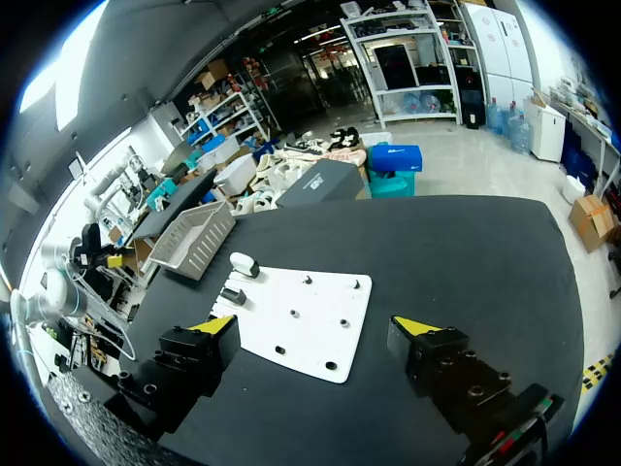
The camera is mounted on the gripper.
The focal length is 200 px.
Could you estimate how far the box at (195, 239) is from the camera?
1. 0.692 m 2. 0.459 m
2
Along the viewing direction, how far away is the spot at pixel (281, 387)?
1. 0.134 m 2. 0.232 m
2
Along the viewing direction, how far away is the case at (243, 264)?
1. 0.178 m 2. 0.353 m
2
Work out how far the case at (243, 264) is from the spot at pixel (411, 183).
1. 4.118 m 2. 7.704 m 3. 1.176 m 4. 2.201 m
3
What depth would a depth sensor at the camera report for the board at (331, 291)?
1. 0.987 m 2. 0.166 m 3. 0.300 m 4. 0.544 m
3
